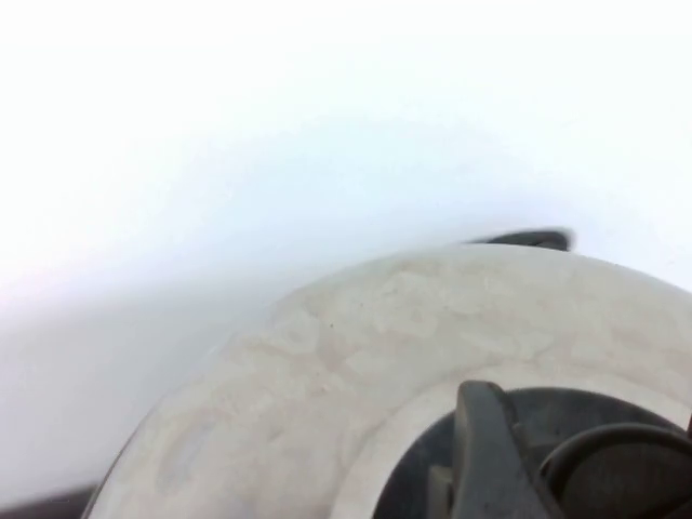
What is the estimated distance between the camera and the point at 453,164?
402 mm

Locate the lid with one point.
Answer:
[325, 369]

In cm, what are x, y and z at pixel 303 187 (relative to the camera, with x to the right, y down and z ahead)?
(-2.3, -4.8, 38.5)

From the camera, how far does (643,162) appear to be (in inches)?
17.27

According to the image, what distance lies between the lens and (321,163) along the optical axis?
1.242 feet

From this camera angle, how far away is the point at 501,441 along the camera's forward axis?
0.088 metres

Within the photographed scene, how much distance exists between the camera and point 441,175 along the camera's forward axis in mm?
405

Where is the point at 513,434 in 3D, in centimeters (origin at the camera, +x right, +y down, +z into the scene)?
(2.4, 2.3, 9.1)

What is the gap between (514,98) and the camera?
0.384 meters

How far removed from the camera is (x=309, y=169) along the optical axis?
0.379 metres

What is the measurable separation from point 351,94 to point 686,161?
24.5cm

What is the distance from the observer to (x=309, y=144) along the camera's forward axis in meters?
0.369
